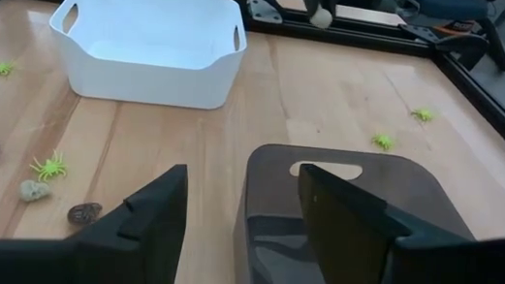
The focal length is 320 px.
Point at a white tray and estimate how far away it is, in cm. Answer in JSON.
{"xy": [144, 39], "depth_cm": 42.8}
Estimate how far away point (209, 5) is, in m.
0.405
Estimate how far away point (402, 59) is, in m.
0.537
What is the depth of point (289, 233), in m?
0.265
